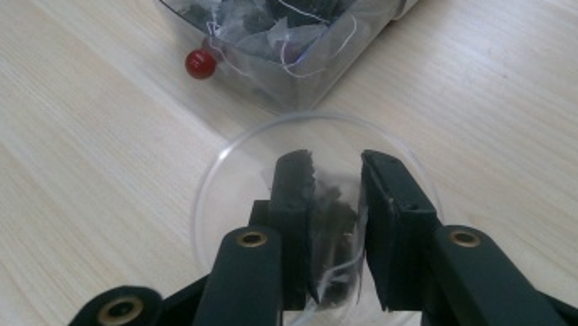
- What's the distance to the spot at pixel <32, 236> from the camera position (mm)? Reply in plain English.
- Around 197 mm.
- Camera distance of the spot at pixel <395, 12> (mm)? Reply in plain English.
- Around 249 mm.
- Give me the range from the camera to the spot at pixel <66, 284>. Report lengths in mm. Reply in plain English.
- 185 mm from the camera.
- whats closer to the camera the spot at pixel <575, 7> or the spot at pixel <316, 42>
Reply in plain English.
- I'd say the spot at pixel <316, 42>.
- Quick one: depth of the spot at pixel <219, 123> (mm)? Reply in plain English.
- Around 232 mm.
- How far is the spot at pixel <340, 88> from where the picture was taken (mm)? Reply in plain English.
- I'd say 247 mm.
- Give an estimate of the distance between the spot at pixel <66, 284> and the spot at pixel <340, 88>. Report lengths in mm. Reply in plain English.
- Close to 193 mm.
